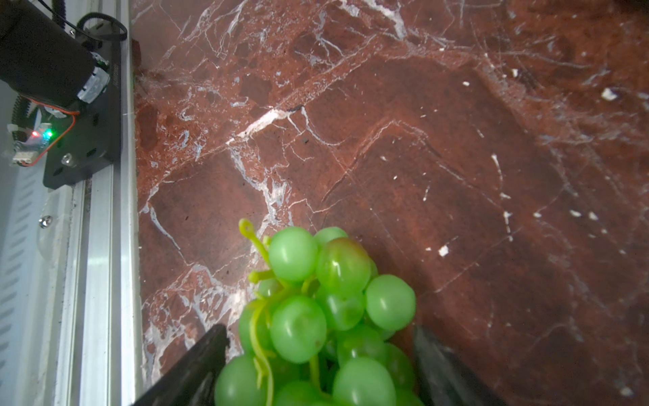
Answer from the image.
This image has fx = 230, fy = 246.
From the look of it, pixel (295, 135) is 160 millimeters from the camera.
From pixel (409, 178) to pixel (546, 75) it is 94 millimeters.
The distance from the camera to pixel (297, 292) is 83 millimeters.
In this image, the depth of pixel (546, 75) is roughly 129 millimeters.
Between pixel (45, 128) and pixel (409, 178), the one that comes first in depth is pixel (409, 178).
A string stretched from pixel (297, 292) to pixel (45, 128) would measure 313 millimeters.
